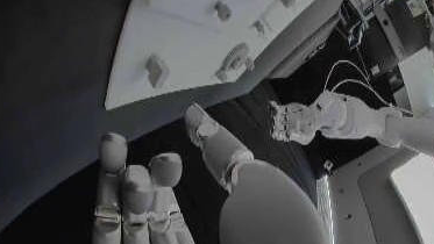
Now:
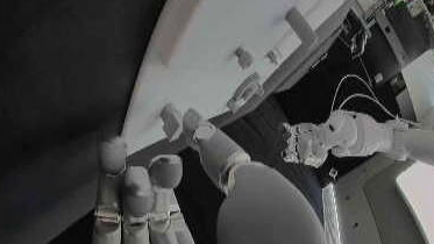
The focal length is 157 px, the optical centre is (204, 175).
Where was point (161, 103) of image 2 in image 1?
[146, 55]
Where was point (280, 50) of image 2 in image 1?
[268, 21]
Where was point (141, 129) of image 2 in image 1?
[127, 82]
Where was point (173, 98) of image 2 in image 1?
[159, 50]
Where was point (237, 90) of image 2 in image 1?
[226, 59]
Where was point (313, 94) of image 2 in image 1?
[310, 85]
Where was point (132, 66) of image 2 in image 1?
[119, 12]
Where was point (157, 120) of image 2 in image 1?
[143, 71]
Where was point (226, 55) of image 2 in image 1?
[207, 8]
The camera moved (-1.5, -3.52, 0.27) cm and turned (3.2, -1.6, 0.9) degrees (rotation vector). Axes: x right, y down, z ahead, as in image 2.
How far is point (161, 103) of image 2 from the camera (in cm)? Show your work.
Same point in image 1: (146, 55)
Lens distortion: too large to triangulate
Depth by eye ≈ 13.7 cm
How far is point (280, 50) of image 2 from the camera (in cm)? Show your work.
Same point in image 1: (268, 21)
Lens distortion: too large to triangulate
Depth by eye ≈ 22.0 cm
